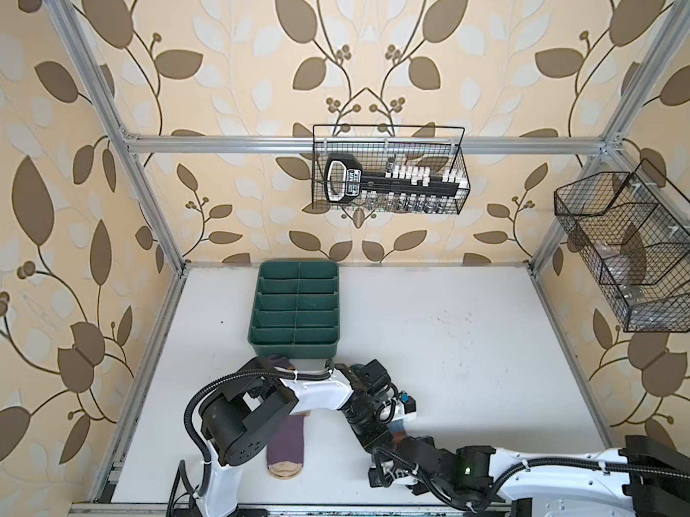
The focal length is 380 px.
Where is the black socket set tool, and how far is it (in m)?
(346, 181), 0.852 m
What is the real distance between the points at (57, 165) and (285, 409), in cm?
68.0
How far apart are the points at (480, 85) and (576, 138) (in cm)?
29.5
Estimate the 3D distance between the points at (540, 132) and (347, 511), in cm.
98.4
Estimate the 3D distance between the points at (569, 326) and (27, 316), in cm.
133.1
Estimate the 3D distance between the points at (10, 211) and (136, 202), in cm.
42.8
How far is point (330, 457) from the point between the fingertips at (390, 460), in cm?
13.2
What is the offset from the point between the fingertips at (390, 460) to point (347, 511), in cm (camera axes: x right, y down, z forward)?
-9.8, 8.4, -5.2
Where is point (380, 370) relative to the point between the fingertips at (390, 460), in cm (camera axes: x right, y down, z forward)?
-3.1, -21.0, -6.6
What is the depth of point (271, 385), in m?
0.547
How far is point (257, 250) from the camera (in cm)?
121.5
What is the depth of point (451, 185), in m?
0.846
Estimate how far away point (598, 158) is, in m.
0.936
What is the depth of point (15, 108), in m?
0.646
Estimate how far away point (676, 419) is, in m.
0.761
